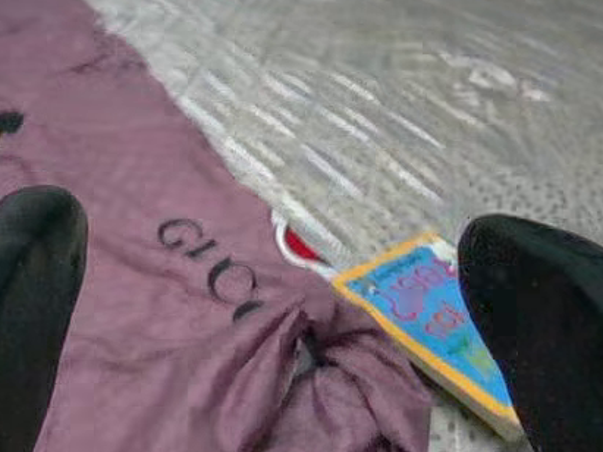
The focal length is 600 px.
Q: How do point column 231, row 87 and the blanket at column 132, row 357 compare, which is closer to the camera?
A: The blanket at column 132, row 357.
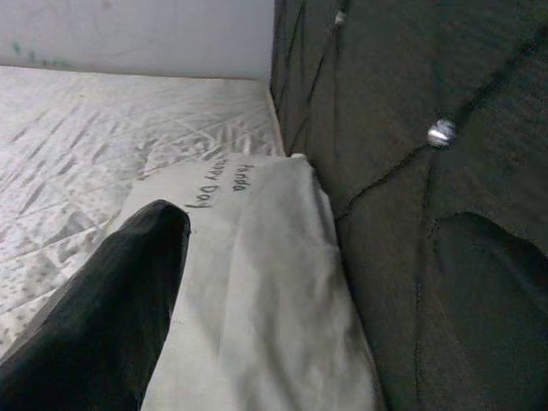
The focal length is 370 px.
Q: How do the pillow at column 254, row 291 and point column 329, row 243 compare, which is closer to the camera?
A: The pillow at column 254, row 291.
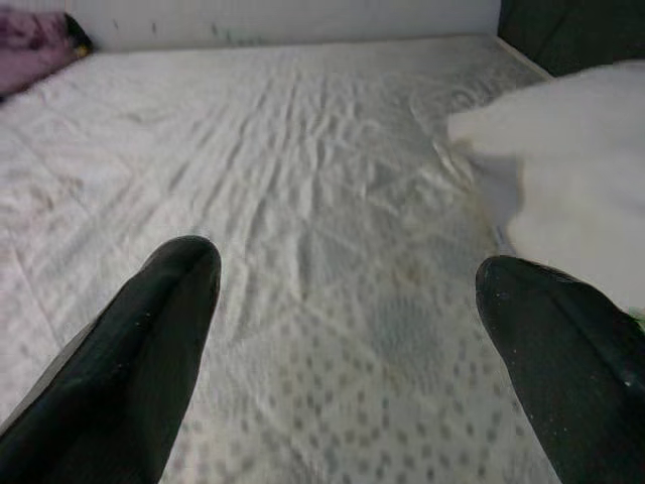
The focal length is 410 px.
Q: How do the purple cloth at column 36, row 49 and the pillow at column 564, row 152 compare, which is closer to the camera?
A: The pillow.
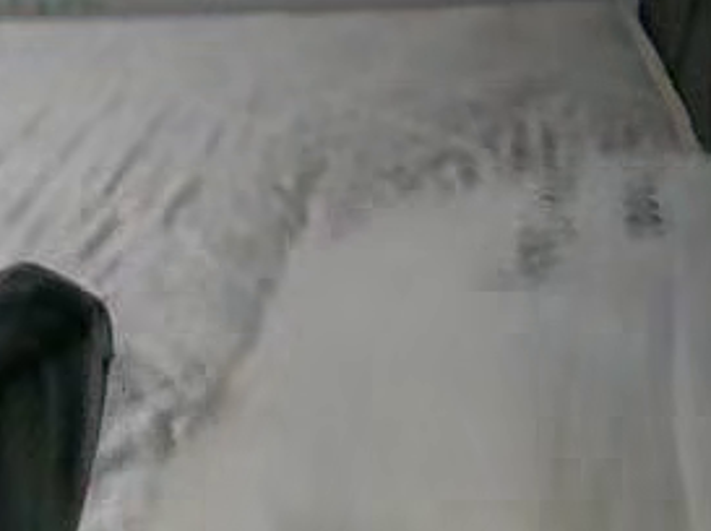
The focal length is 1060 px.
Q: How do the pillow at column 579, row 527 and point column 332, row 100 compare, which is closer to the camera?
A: The pillow at column 579, row 527.
